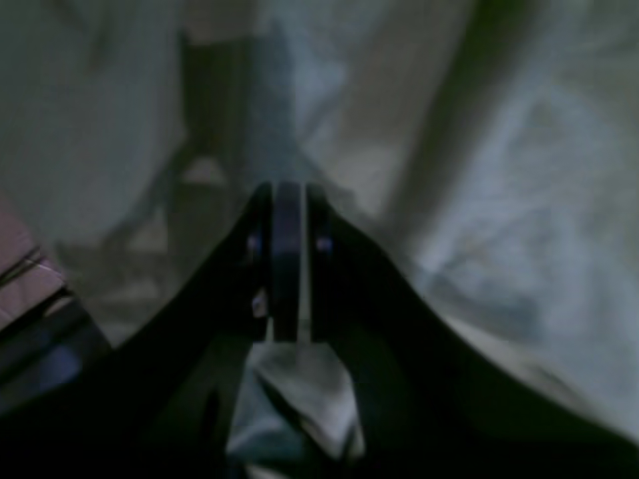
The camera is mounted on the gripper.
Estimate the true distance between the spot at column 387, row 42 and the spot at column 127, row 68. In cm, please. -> about 10.3 cm
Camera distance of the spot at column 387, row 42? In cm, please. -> about 13.1 cm
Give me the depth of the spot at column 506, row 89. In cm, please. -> about 13.1 cm
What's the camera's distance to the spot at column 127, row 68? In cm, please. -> about 14.3 cm
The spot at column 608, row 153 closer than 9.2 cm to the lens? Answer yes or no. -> no
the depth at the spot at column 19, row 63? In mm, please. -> about 147 mm
